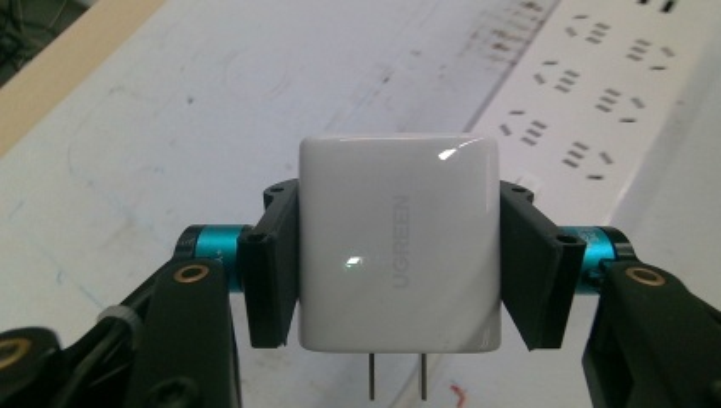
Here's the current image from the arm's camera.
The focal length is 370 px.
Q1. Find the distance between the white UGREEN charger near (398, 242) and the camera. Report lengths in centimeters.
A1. 8.9 centimeters

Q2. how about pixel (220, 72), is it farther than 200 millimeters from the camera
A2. yes

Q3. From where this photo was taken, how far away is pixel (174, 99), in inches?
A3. 11.1 inches

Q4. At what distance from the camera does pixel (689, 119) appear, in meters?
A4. 0.233 meters

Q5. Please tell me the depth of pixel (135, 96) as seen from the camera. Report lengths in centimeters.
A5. 28.7 centimeters

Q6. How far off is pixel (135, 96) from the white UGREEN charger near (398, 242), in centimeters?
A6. 28.7 centimeters

